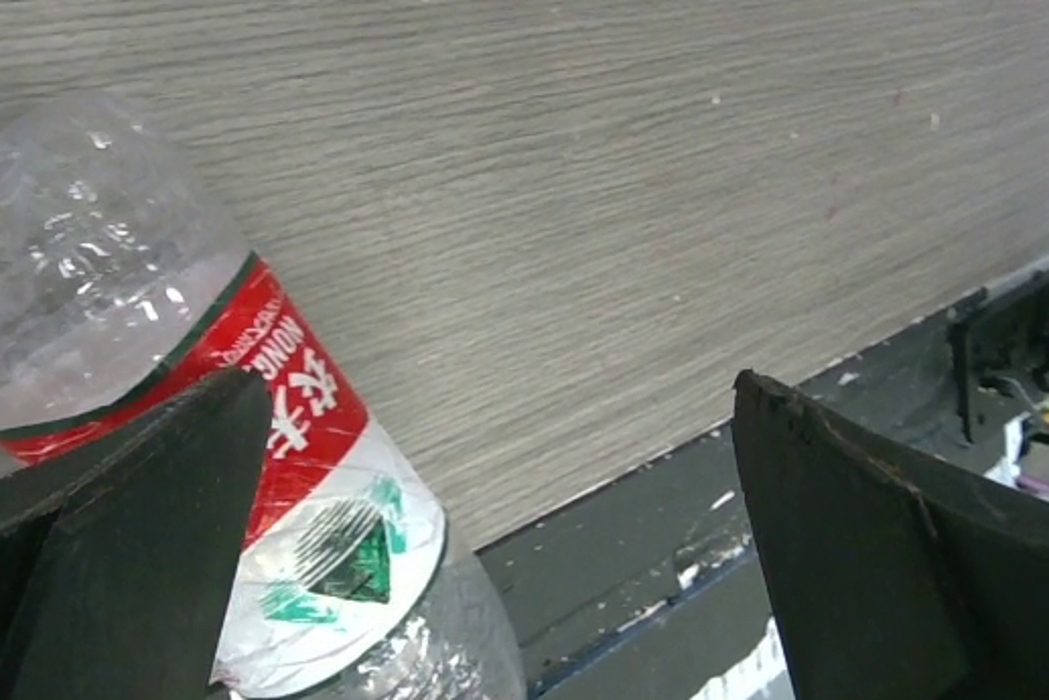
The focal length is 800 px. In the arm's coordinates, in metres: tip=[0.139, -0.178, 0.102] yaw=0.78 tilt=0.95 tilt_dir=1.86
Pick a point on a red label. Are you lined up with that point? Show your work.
Red label: pixel (256, 333)
Spot straight below the gripper: (321, 336)
Offset right in the picture ≈ -0.034 m
Offset up in the picture ≈ 0.008 m
Picture right, in the arm's axes = (cos(yaw), sin(yaw)) = (cos(0.78), sin(0.78)) = (0.711, 0.703)
Picture up, in the arm's axes = (-sin(yaw), cos(yaw)) = (-0.703, 0.711)
Move = offset right × picture right + offset up × picture up = -0.034 × (0.711, 0.703) + 0.008 × (-0.703, 0.711) = (-0.030, -0.018) m
New position = tip + move = (0.139, -0.178) + (-0.030, -0.018) = (0.109, -0.196) m
Length of the move = √((-0.030)² + (-0.018)²) = 0.035 m
Lined up (within 0.02 m)? 0.035 ≥ 0.02, so no
